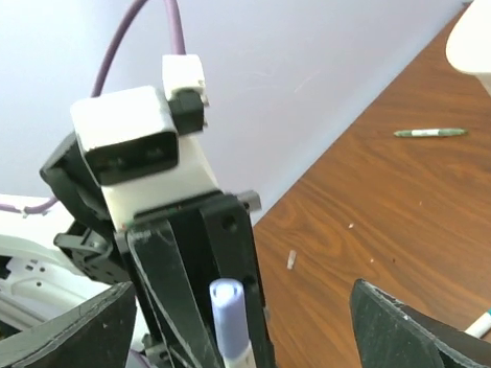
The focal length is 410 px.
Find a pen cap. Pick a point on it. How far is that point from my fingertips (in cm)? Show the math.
Where the fingertips would meet: at (241, 288), depth ≈ 14.9 cm
Pen cap: at (227, 292), depth ≈ 14.6 cm
Ahead = object depth - fingertip depth = 14.6 - 14.9 = -0.3 cm
Right of the fingertips ≈ -0.5 cm
Down from the fingertips ≈ 0.1 cm
Total distance = sqrt(ahead^2 + right^2 + down^2) = sqrt((-0.3)^2 + (-0.5)^2 + 0.1^2) = 0.6 cm
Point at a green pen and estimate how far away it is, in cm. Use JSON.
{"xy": [442, 132], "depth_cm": 60.9}
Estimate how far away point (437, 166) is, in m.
0.582
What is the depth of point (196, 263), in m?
0.218
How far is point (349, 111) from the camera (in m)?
0.824
